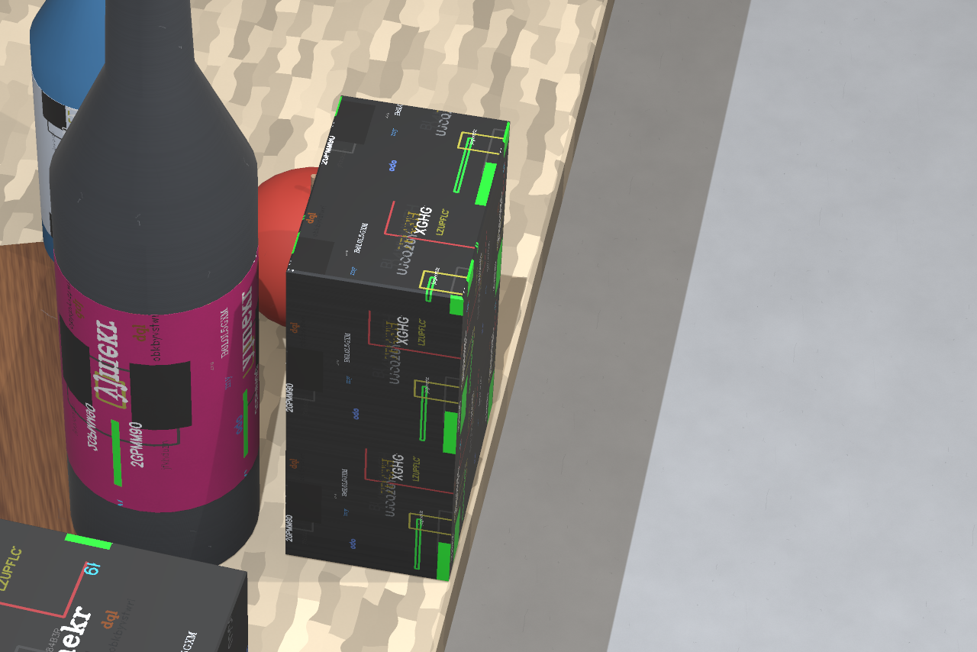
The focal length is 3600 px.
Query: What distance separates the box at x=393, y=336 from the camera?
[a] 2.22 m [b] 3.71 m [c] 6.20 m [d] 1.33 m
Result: d
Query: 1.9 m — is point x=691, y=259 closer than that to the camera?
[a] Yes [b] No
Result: b
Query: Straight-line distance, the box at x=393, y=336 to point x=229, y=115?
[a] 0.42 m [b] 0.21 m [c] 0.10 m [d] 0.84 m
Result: c
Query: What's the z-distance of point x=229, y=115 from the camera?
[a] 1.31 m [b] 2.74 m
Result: a
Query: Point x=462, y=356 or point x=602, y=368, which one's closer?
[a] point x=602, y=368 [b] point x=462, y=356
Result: b
